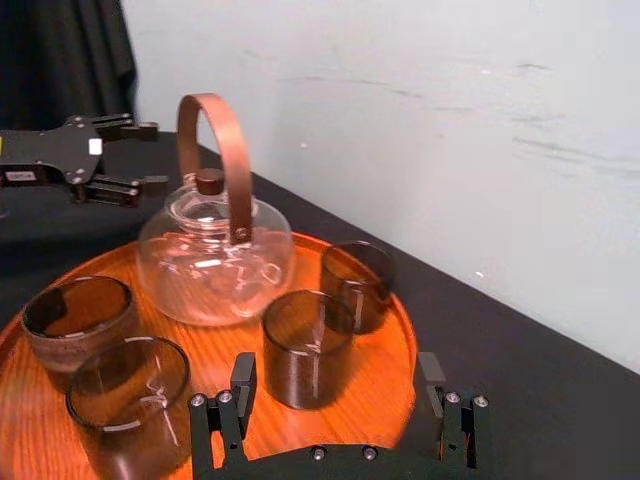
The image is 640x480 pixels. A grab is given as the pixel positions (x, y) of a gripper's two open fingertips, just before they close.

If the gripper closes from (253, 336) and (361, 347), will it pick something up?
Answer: Yes

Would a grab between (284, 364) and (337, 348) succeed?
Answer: No

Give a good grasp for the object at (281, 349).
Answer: [[247, 345], [365, 353]]

